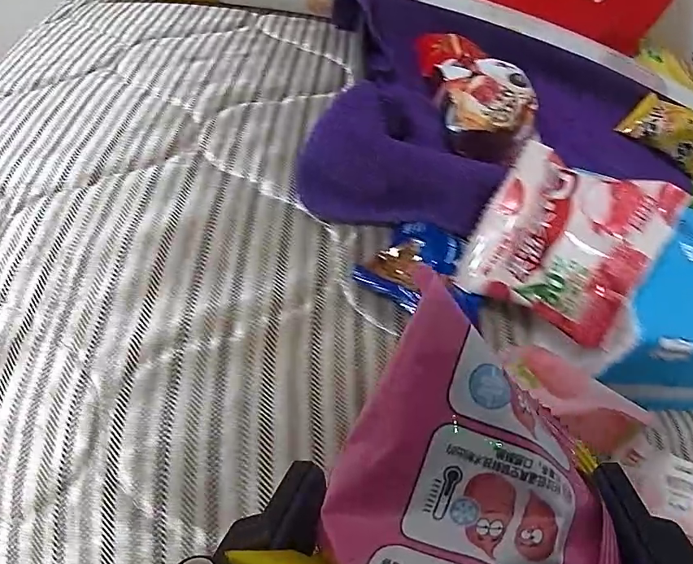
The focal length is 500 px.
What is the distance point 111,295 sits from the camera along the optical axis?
17.0 centimetres

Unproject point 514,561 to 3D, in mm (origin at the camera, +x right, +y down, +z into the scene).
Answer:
(27, 47, 71)

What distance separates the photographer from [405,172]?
195 mm

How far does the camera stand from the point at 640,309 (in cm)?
13.9

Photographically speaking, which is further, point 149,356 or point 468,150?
point 468,150

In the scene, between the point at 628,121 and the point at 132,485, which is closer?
the point at 132,485

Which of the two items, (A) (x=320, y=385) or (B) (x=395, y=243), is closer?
(A) (x=320, y=385)

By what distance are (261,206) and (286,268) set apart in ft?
0.12

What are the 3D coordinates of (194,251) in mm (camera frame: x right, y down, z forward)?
(-60, -13, 190)

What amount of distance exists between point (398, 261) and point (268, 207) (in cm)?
6.2

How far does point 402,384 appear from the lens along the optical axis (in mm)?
86

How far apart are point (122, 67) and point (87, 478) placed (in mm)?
240

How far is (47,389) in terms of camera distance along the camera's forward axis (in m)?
0.14

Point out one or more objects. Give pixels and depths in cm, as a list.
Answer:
- pink snack bag (472,534): 7.4 cm

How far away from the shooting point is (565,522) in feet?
0.25

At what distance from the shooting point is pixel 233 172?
0.734 ft

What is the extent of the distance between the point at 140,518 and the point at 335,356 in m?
0.09

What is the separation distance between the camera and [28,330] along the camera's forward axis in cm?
15.4
